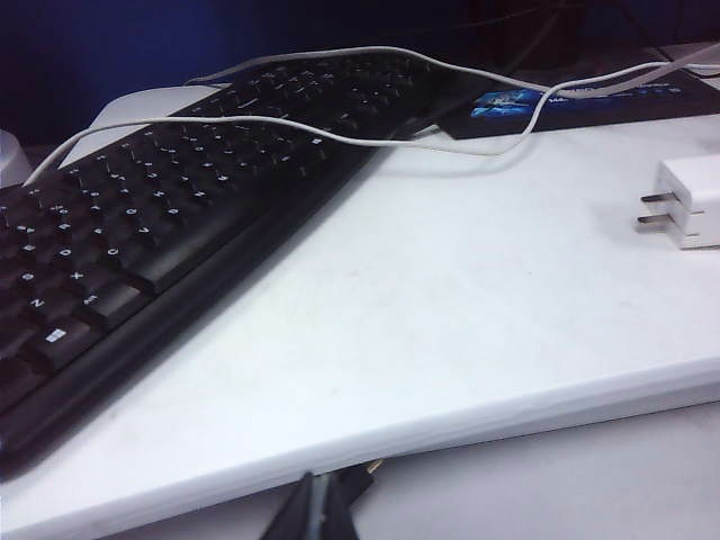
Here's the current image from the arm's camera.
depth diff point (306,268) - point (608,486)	46 millimeters
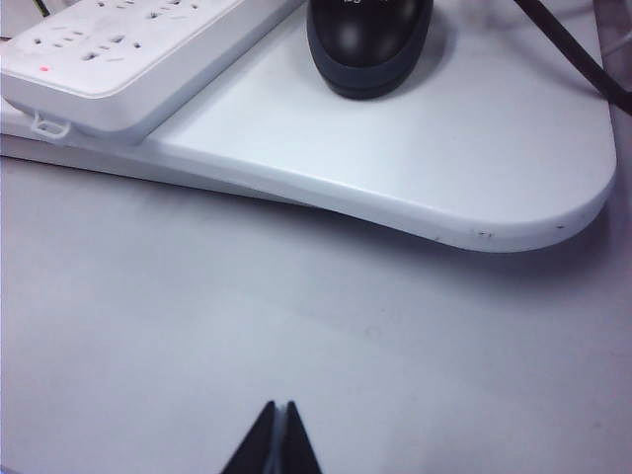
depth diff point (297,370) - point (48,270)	-46 millimeters
